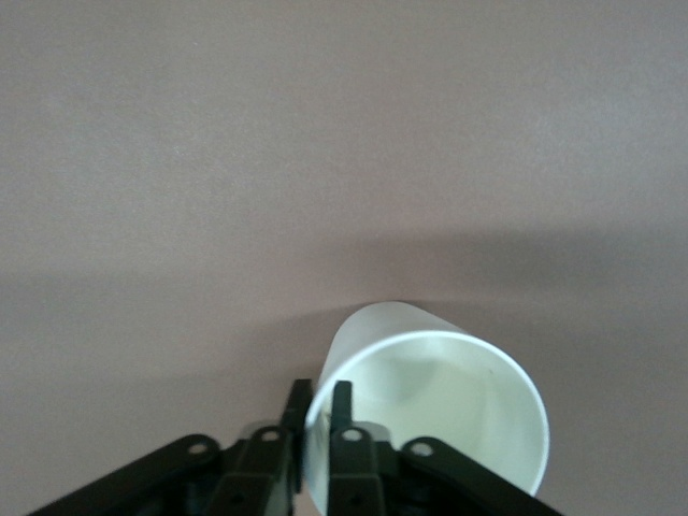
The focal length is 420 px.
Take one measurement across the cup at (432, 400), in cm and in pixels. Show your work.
Physical span ≈ 7.9 cm
Opposite edges: (307, 412), (536, 391)
Span in the image = sqrt((536 - 307)^2 + (412 - 391)^2) = 230 px
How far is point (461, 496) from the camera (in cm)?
9.3
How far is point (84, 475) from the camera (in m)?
0.221
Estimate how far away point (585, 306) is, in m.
0.208
